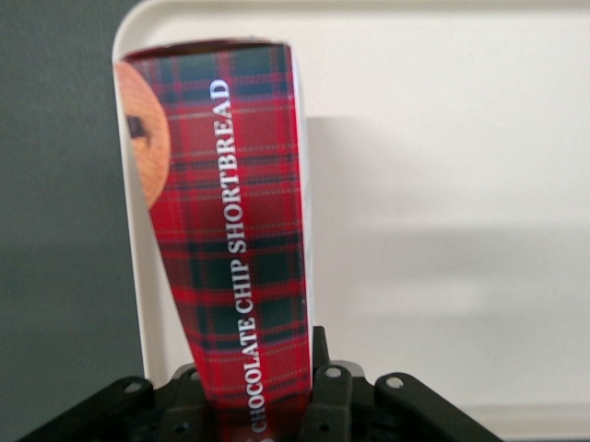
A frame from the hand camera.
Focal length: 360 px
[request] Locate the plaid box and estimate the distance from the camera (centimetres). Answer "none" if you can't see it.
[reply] (230, 239), 7.8 cm
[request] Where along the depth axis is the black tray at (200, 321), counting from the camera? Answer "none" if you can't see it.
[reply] none
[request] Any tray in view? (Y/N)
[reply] Y
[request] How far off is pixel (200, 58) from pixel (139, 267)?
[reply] ~17.9 cm
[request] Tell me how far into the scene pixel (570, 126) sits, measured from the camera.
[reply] ~21.3 cm
